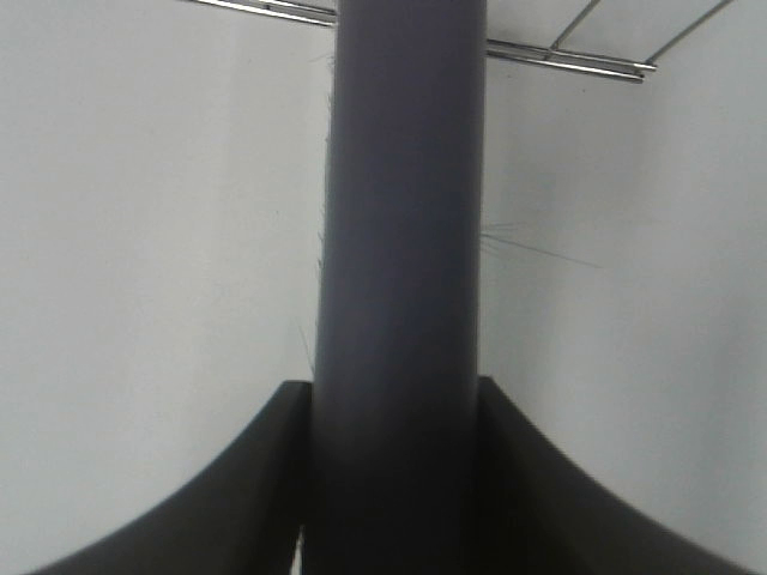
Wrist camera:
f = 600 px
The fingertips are 0.117 metres off the table.
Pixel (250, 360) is 0.000 metres above the table.
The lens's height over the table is 0.236 metres.
